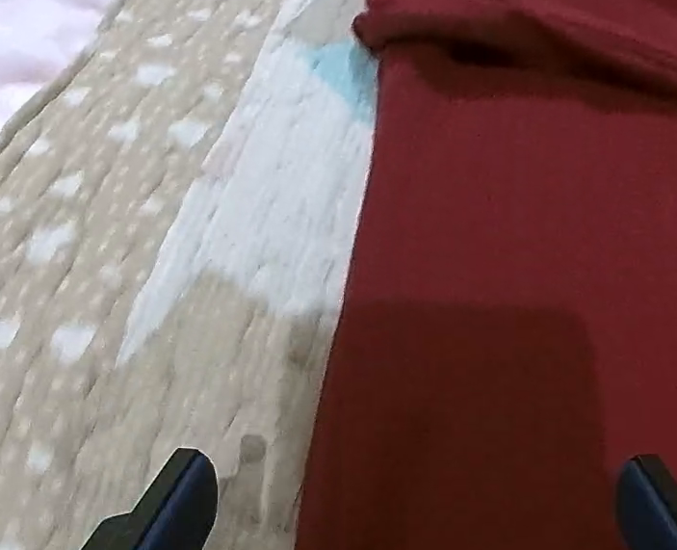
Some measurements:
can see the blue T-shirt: False.
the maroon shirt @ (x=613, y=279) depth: 18.4 cm.
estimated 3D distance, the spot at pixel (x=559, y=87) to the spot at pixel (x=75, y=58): 22.4 cm.
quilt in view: True.
